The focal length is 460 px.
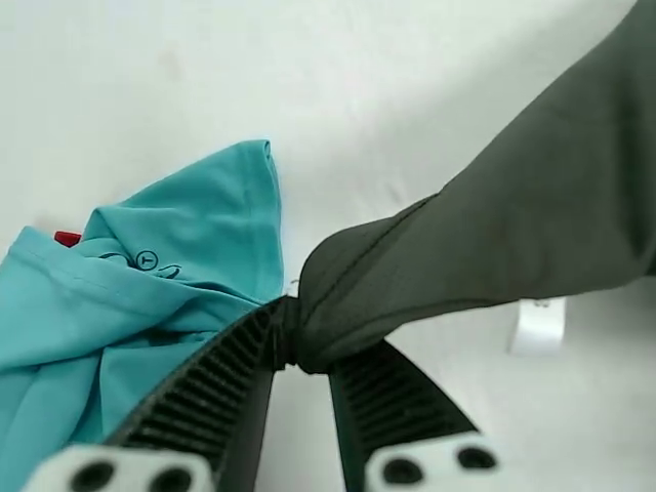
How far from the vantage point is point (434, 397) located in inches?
3.55

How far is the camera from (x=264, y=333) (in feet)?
0.372

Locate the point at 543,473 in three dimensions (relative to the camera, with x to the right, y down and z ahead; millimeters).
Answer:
(101, 105, 216)

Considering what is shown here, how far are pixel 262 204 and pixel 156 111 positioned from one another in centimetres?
9.8

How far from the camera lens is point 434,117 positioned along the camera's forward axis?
9.10 inches

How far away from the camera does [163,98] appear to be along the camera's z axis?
0.927 ft

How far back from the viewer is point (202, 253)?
25.4 centimetres

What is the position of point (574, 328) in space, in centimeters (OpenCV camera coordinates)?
(11.3, 3.7, 21.2)

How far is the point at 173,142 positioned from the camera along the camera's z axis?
0.921 feet

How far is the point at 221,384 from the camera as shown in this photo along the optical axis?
0.095 metres

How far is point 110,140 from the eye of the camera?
29.6 cm

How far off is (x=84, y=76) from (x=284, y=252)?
7.15 inches

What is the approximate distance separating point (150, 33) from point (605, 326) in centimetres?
29.7

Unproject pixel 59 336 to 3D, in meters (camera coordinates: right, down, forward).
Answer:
(-0.132, 0.044, 0.229)

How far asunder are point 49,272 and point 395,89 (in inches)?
8.05

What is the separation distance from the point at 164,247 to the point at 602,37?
0.238m

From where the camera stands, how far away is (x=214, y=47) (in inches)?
10.66

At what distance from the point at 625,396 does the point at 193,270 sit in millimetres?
215
